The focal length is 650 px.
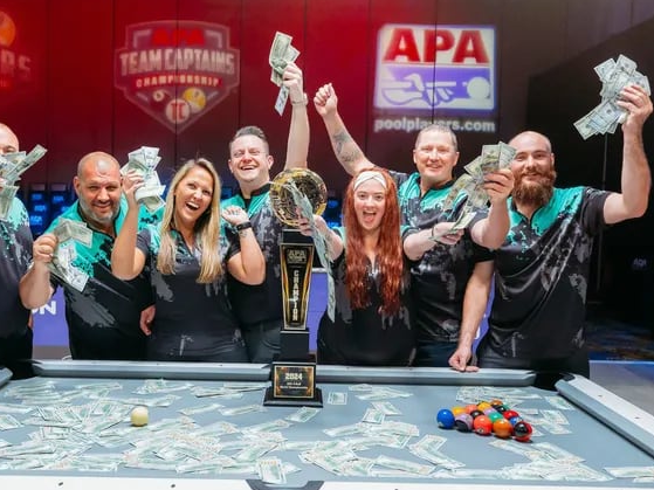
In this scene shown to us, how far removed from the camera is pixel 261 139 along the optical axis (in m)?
2.87

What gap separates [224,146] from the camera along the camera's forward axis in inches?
295

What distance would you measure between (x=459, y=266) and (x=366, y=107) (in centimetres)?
526

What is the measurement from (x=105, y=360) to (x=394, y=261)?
3.61ft

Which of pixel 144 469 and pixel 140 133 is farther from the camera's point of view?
pixel 140 133

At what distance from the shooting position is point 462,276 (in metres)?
2.57

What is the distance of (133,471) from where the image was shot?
1.32 m

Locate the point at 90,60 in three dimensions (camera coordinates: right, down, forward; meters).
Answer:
(-2.71, -2.13, 7.29)

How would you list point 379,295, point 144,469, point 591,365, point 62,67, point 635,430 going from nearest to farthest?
1. point 144,469
2. point 635,430
3. point 379,295
4. point 591,365
5. point 62,67

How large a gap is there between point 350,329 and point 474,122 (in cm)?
577

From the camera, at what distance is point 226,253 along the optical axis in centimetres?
245

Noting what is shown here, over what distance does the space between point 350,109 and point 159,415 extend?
6.22 metres

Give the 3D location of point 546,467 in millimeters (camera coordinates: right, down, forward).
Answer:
(475, 482, 1434)

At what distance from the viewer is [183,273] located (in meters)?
2.35

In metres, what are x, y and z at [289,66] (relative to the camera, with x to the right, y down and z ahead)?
(-0.15, -0.69, 2.51)

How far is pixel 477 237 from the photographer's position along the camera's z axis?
8.00ft

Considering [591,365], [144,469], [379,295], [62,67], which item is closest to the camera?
[144,469]

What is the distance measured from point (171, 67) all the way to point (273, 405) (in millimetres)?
6258

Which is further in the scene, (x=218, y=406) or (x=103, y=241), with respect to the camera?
(x=103, y=241)

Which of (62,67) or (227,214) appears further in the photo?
(62,67)

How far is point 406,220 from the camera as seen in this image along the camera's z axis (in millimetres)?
2769

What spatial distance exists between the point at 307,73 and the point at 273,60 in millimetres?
5116

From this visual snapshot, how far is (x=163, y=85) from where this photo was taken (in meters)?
7.35
